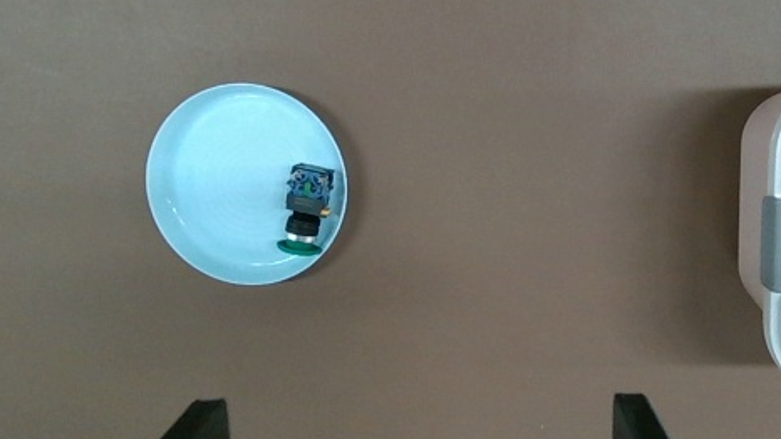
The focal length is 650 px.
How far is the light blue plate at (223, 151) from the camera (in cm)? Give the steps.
Real size: about 18.4 cm
Opposite edges: (246, 84), (246, 284)
Size in the image = 284 - 84 = 200 px
Depth = focal length * real size / size in the image = 650 * 18.4 / 200 = 59.8 cm
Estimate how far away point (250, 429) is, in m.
0.639
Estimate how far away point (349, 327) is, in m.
0.620
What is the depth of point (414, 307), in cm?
61.4
